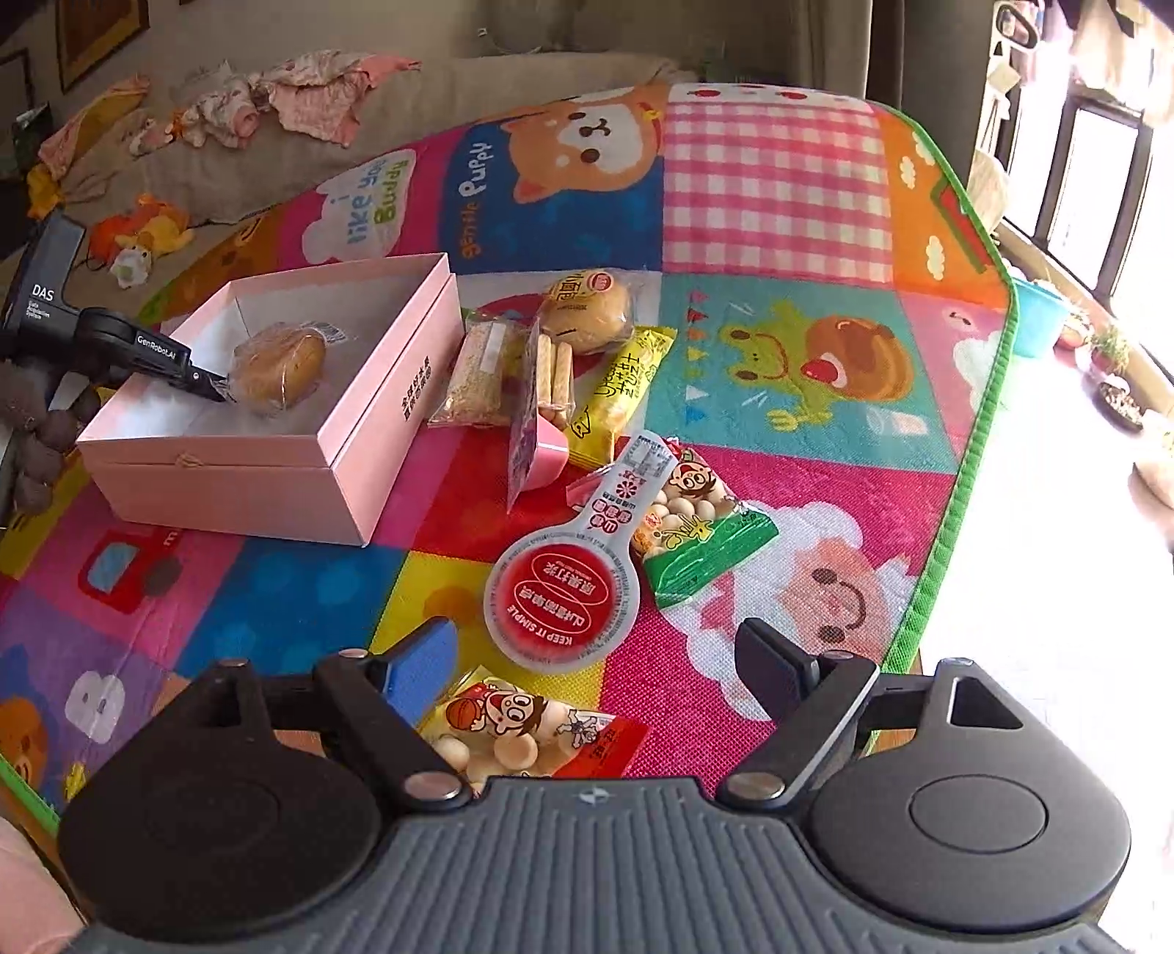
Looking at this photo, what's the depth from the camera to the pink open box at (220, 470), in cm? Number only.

21.1

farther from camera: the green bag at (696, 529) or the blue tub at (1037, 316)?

blue tub

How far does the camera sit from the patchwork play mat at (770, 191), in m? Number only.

0.386

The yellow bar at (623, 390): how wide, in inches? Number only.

1.1

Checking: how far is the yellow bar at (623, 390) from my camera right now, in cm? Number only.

30.2

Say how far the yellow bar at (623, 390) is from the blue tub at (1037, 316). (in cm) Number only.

112.6

